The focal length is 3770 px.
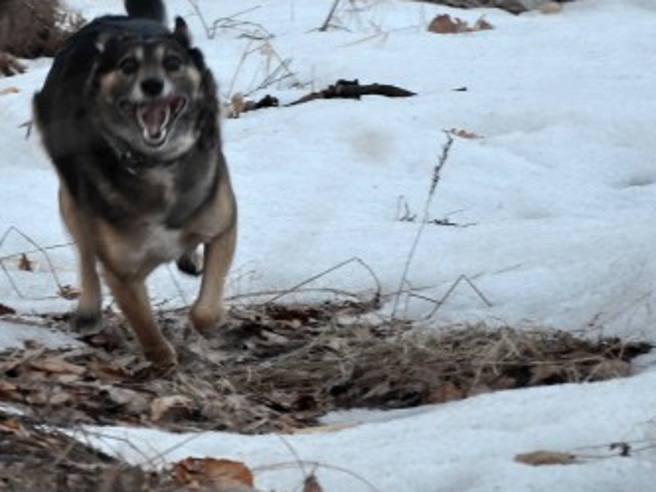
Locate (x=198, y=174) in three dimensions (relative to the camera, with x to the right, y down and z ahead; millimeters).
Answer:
(-415, -228, 12078)

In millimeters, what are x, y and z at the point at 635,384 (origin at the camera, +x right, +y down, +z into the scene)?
(768, 345, 9442)

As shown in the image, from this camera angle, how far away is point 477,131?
51.1ft

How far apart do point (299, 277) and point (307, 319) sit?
0.66 meters

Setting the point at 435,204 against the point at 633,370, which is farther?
the point at 435,204

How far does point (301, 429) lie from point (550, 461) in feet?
4.78

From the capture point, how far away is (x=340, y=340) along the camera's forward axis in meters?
11.3

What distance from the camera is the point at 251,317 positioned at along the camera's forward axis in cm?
1233

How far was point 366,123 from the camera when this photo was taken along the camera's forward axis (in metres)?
15.5

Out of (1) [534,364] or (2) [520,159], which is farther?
(2) [520,159]

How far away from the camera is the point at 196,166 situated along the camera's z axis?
1212 cm

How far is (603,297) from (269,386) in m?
1.16

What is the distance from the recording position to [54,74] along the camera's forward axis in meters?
13.1

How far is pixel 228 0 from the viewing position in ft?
67.4

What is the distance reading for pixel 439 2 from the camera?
2030 centimetres

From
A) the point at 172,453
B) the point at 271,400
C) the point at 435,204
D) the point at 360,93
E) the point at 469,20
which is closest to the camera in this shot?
the point at 172,453

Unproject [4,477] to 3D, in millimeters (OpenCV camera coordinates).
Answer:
(-677, 484, 7893)

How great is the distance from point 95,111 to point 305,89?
4.90 metres

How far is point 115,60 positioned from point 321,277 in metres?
1.32

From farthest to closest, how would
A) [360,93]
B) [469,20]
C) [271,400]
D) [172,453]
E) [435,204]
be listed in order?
[469,20], [360,93], [435,204], [271,400], [172,453]

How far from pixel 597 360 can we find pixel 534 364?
0.18 m

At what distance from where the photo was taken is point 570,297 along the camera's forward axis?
11642mm

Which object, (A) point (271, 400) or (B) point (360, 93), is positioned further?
(B) point (360, 93)
